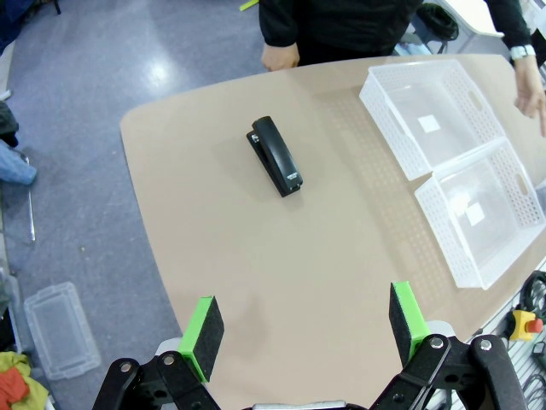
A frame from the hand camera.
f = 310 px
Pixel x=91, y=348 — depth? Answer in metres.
1.085 m
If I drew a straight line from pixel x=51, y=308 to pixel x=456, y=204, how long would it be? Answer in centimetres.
154.2 cm
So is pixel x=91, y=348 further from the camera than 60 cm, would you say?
yes
